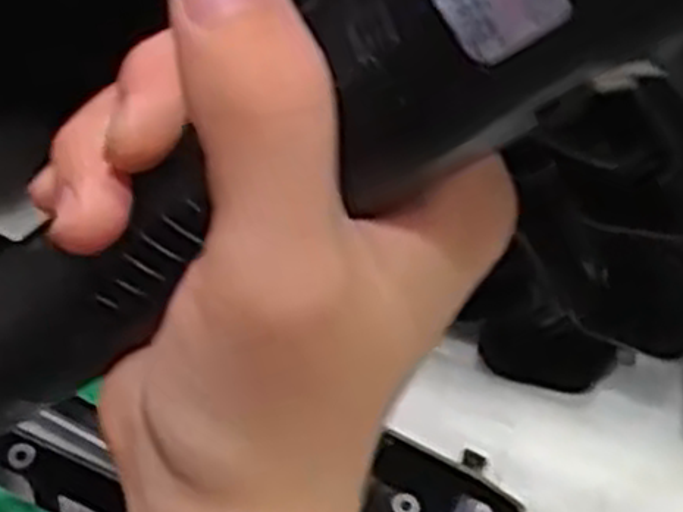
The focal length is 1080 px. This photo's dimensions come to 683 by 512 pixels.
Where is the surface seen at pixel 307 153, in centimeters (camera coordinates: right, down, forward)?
(-0.5, -1.5, 16.1)

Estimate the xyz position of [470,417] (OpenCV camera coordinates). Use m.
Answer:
(0.047, 0.059, 0.410)

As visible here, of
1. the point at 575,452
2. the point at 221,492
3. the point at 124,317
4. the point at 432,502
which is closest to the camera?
the point at 221,492

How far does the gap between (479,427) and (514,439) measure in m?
0.014

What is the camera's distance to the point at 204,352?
0.174 m

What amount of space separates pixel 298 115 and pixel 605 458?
288mm

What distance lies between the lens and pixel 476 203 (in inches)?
7.81

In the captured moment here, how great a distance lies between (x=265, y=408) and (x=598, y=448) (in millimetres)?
267

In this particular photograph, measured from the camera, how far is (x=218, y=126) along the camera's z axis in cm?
15.8

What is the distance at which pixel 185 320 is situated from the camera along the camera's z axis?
178 millimetres

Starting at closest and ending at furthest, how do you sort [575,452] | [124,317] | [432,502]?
[124,317] < [432,502] < [575,452]

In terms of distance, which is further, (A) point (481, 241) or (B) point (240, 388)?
(A) point (481, 241)

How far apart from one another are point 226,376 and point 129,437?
1.74 inches

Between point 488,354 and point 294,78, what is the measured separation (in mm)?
282

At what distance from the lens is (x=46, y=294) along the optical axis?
21.5cm

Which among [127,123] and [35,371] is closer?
[127,123]

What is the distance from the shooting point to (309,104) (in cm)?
15.9

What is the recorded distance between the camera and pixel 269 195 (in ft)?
0.532

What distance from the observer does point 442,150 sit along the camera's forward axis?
170 mm

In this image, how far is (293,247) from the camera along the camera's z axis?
0.540 ft

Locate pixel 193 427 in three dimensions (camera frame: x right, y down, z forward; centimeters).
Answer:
(-2.5, 2.8, 18.1)

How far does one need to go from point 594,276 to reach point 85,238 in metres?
0.233

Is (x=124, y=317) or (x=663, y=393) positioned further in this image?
(x=663, y=393)
